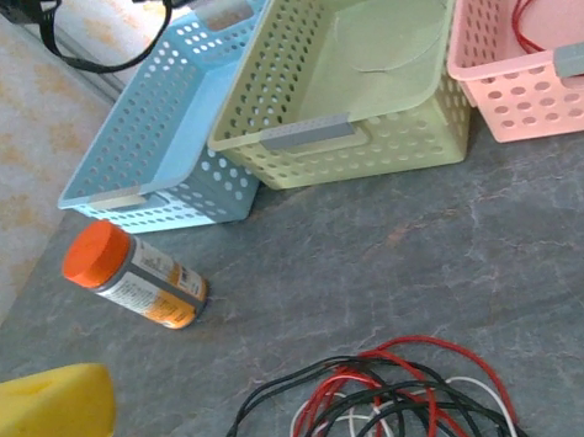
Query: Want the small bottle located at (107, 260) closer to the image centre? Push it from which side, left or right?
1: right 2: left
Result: 2: left
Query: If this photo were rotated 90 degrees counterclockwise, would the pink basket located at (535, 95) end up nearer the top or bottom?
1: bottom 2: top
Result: 2: top
